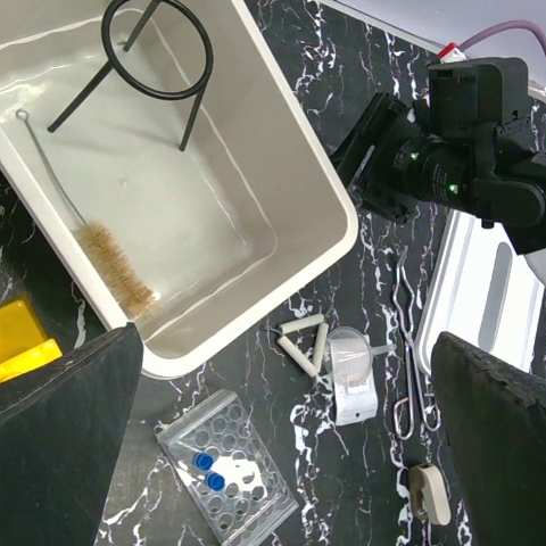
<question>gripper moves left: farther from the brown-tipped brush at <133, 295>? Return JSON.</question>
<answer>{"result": false}</answer>
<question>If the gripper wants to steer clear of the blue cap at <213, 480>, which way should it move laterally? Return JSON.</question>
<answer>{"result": "right"}</answer>
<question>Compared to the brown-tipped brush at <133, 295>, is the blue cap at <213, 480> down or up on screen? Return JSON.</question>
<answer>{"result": "down"}</answer>
